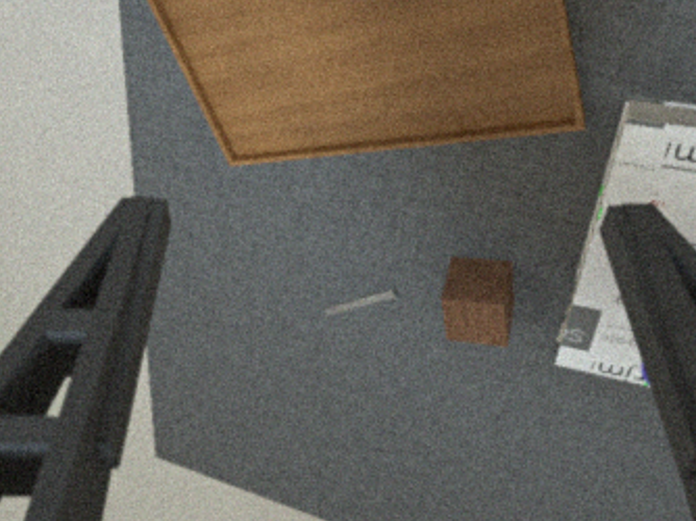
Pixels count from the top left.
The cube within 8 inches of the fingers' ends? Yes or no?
no
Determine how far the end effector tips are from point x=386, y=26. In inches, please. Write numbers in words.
thirteen inches
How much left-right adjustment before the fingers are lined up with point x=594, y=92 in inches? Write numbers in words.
right by five inches
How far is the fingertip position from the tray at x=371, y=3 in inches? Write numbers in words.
thirteen inches
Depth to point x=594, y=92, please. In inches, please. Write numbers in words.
sixteen inches
